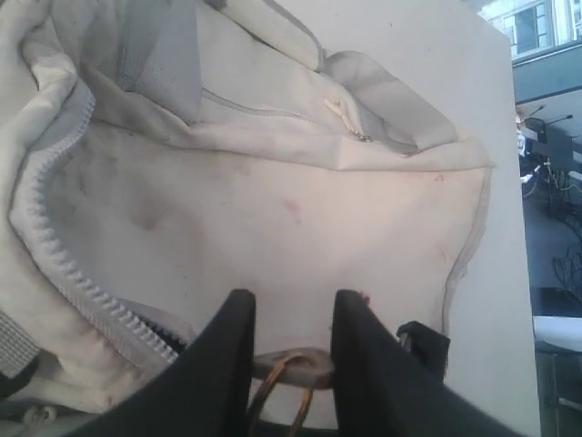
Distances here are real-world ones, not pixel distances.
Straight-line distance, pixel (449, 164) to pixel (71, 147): 0.250 m.
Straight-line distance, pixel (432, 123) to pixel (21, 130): 0.278 m.
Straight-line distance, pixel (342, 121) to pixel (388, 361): 0.319 m.
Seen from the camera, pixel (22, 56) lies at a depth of 0.159 m.
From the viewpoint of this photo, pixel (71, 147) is 0.167 m away.
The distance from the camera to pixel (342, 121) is 0.385 m.
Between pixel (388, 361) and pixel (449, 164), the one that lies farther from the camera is pixel (449, 164).
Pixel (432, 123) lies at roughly 0.344 m from the camera.
